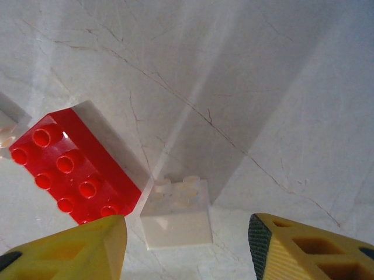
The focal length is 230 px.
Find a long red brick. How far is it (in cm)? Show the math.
Position in the image: (69, 174)
Opposite edges: (51, 195), (105, 149)
Apparent span = √((105 − 51)² + (195 − 149)²) = 71 px
True span ≈ 3.6 cm
Depth = focal length × true span ÷ apparent span = 230 × 3.6 ÷ 71 = 11.7 cm
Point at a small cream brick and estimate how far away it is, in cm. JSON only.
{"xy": [177, 217], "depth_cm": 10.2}
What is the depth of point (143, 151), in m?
0.129
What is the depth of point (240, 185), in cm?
13.0
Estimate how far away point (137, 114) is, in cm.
12.3
